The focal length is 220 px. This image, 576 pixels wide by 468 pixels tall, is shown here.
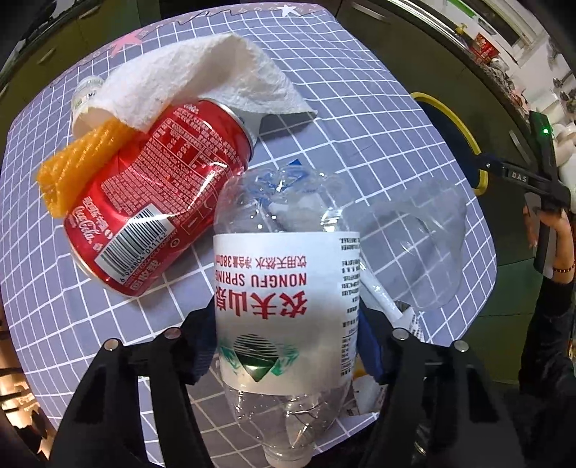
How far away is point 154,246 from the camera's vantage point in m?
0.09

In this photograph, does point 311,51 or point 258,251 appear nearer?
point 258,251

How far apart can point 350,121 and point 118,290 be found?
22.5 cm

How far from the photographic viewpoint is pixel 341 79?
0.21m

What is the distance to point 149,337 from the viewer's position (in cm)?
11.7

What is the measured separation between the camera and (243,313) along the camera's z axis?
0.07 metres

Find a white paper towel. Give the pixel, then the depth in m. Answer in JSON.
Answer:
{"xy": [194, 79], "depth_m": 0.093}

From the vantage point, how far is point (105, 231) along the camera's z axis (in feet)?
0.24

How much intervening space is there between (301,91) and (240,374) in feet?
0.76

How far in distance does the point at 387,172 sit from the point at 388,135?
1.98 inches

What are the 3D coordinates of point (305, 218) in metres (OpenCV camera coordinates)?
(0.007, -0.006, 0.080)

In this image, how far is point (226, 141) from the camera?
0.10 metres

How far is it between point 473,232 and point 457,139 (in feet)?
1.06

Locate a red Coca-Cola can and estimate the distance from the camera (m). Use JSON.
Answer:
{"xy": [155, 201], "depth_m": 0.088}

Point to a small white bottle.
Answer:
(84,94)

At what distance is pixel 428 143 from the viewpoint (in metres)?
0.21

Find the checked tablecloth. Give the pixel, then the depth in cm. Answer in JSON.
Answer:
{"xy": [360, 119], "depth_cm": 19.2}

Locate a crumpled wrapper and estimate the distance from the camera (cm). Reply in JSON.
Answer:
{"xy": [403, 317], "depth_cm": 10.4}

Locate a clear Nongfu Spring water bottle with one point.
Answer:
(284, 306)

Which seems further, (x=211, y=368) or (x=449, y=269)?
(x=449, y=269)

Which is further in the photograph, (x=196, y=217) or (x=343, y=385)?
(x=196, y=217)

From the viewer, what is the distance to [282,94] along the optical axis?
0.14 meters

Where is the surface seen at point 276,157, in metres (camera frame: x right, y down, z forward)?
(-0.007, -0.060, 0.163)
